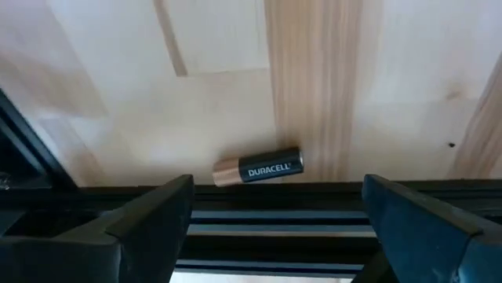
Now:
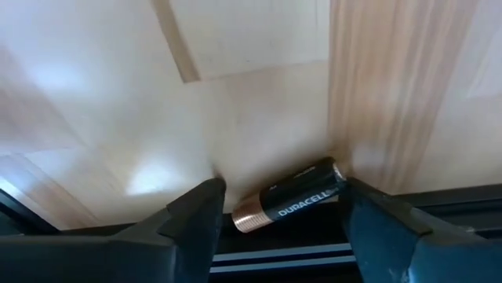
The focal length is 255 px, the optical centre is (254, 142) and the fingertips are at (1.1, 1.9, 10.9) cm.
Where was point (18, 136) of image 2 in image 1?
[67, 105]
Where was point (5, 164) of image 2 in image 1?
[53, 126]
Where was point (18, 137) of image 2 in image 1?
[66, 106]
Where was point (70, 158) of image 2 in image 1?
[99, 128]
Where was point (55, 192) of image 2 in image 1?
[82, 155]
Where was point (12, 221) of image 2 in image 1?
[46, 175]
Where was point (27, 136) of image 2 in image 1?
[73, 106]
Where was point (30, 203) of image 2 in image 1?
[64, 161]
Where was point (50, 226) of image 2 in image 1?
[72, 183]
